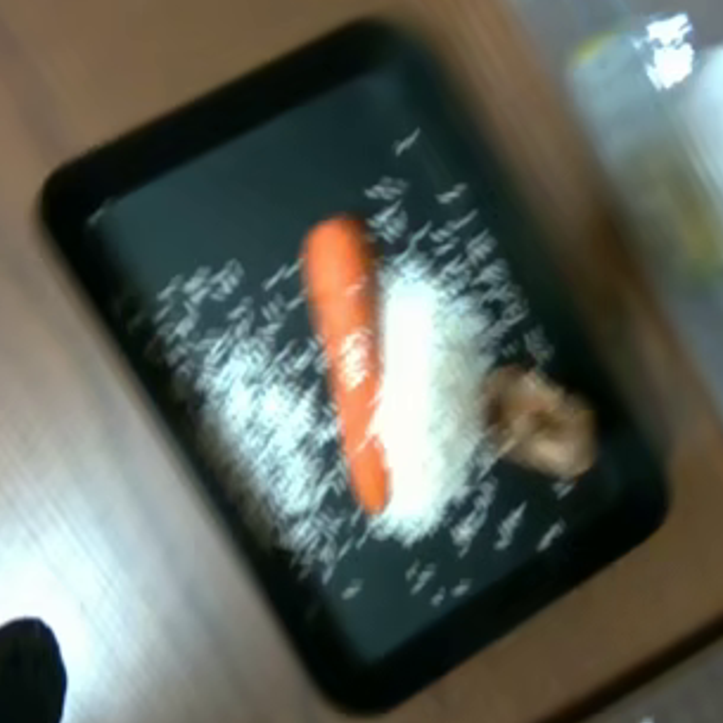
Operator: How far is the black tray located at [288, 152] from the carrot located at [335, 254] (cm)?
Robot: 6.3cm
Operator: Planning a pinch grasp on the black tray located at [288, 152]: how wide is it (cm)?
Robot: 19.2cm
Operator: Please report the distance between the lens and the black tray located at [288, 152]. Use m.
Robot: 0.372m
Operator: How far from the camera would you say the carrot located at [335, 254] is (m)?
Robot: 0.350m
